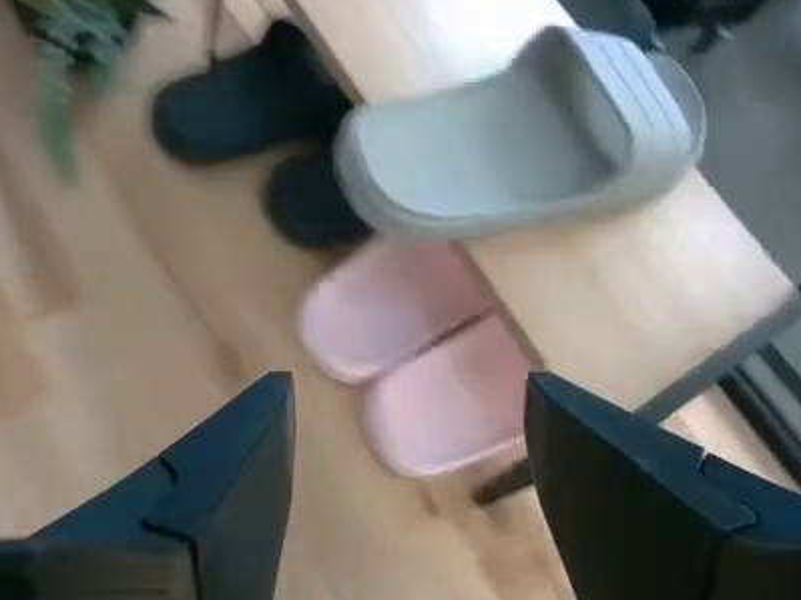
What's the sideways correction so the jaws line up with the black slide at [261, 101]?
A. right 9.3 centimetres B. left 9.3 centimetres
B
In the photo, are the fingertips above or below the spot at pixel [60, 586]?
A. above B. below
A
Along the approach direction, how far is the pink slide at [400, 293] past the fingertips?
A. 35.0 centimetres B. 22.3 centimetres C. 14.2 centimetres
A
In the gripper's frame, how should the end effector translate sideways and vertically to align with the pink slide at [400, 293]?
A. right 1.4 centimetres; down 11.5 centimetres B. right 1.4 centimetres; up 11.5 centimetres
A
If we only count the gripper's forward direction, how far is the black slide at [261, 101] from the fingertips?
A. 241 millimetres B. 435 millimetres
B
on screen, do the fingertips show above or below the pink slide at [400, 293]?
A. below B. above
A
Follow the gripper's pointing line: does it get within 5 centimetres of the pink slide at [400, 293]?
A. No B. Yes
A
